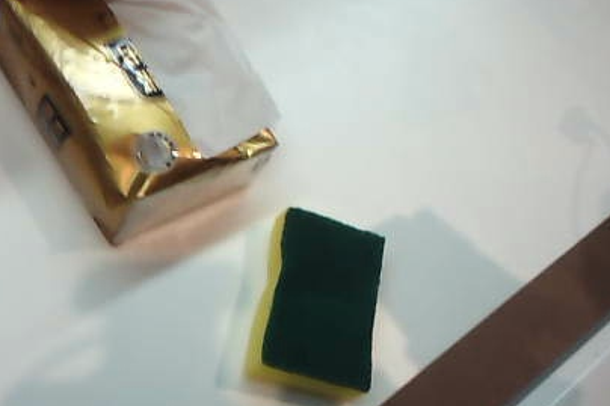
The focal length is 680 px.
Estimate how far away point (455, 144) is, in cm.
54.1
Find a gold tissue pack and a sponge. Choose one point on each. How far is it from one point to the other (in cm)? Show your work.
Gold tissue pack: pixel (115, 132), depth ~ 35.5 cm
Sponge: pixel (316, 313), depth ~ 40.2 cm
Difference in the image plane ~ 14.3 cm
Depth difference = 40.2 - 35.5 = 4.7 cm
Straight-line distance = sqrt(difference in the image plane**2 + depth difference**2) = sqrt(14.3**2 + 4.7**2) = 15.1 cm
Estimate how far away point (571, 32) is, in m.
0.664
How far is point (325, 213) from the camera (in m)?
0.463
